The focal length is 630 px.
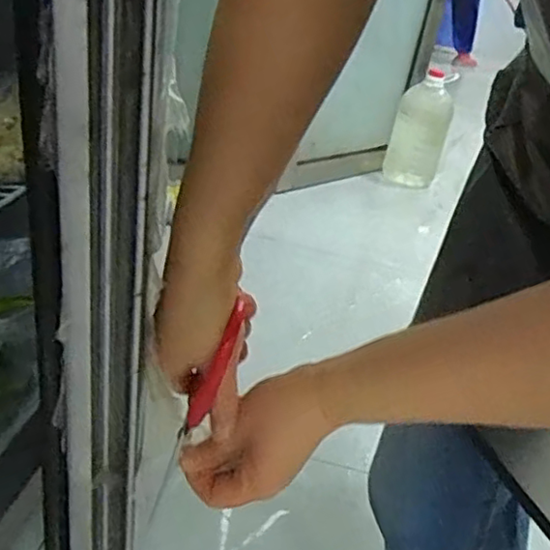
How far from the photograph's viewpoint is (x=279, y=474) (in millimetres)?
379

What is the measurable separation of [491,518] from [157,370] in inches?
12.73

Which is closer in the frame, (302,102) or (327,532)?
(302,102)

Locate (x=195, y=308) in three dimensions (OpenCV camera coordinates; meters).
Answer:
(-0.045, 0.019, 0.353)

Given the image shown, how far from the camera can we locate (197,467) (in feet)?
1.314

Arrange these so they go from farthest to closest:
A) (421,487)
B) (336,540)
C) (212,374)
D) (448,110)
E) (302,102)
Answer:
(448,110), (336,540), (421,487), (212,374), (302,102)

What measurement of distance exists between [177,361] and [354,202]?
1887mm

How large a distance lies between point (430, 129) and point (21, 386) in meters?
1.914

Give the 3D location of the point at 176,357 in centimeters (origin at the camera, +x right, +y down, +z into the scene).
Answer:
(-5.6, 4.7, 36.0)

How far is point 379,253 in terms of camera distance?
183.5cm

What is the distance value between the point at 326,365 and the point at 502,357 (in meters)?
0.109

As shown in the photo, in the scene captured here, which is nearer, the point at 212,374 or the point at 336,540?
the point at 212,374

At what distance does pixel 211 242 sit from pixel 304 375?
10.2 centimetres

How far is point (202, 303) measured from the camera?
353 millimetres

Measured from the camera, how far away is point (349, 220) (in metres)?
2.041

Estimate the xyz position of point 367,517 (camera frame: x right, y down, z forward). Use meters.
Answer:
(0.144, 0.377, 0.974)

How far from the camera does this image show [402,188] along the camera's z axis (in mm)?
2274

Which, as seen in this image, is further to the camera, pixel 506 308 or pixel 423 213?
pixel 423 213

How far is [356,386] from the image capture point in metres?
0.351

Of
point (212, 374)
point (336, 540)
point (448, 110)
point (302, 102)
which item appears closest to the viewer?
point (302, 102)

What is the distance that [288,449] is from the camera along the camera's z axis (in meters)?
0.377

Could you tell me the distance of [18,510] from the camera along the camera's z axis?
733mm

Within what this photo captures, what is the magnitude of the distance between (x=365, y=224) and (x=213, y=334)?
1.694 metres
